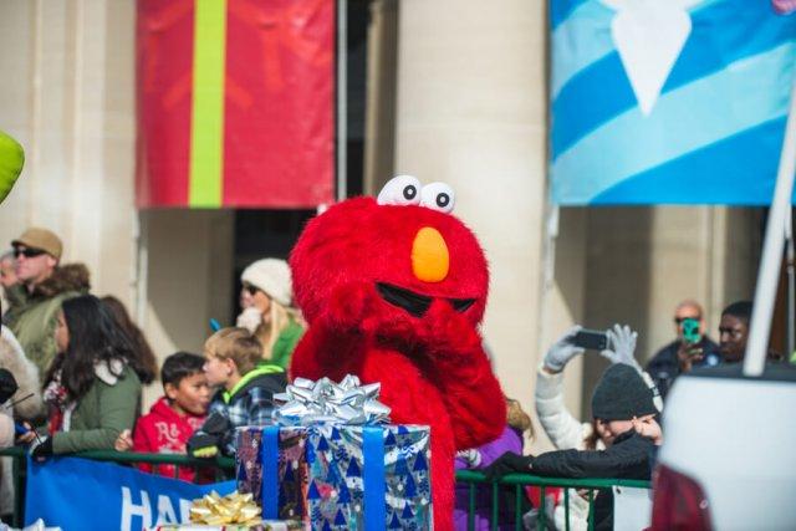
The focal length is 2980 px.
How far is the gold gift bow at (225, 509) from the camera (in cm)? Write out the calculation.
Edges: (190, 509), (261, 509)
Physical size ~ 24.6 cm
Apparent size = 261 - 190 = 71 px
Distance = focal length * physical size / apparent size = 2980 * 24.6 / 71 = 1032.5 cm
